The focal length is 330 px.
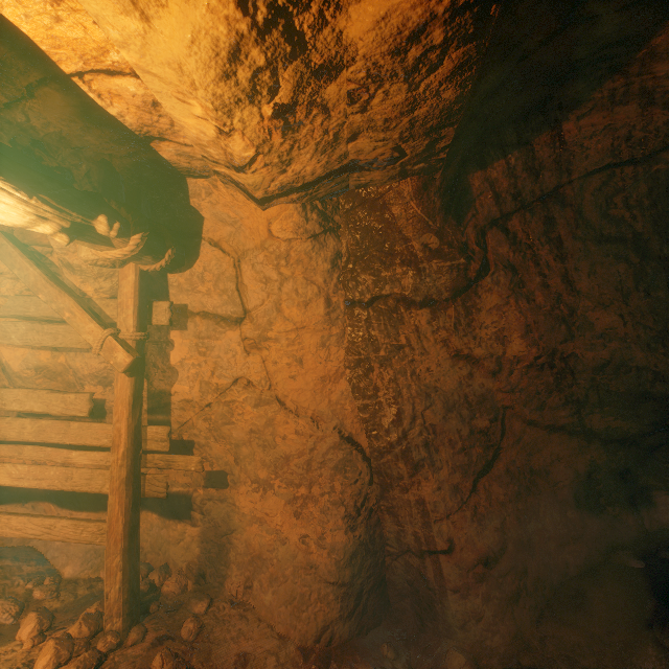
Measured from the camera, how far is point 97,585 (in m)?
4.02

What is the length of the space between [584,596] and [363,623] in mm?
2160

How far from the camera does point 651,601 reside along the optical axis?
2.88 metres

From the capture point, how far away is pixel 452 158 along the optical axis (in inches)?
114

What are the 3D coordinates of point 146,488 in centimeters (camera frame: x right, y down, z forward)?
(-193, 159, 345)

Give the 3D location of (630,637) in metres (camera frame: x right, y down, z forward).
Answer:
(2.52, 2.58, 2.85)

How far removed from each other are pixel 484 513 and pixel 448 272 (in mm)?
2442

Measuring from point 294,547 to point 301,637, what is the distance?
0.74 metres

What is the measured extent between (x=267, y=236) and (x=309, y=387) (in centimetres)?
163

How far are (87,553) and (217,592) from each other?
5.97ft

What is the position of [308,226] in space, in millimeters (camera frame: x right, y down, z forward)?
(-248, -1049, 3242)

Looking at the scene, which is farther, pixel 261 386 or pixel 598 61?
pixel 261 386

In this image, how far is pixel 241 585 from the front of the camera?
145 inches

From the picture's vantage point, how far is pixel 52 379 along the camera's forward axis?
386cm

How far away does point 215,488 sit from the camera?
3953 mm

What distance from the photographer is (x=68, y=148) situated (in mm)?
2613

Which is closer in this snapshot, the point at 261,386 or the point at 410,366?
the point at 410,366

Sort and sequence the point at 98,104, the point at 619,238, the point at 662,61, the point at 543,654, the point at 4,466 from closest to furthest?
the point at 98,104 → the point at 662,61 → the point at 543,654 → the point at 619,238 → the point at 4,466

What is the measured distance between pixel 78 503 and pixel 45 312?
7.94 ft

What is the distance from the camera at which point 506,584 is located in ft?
10.2

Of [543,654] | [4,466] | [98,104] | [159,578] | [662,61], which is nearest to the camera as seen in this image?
[98,104]

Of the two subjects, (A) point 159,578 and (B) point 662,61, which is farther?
(A) point 159,578

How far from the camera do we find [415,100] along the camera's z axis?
199cm
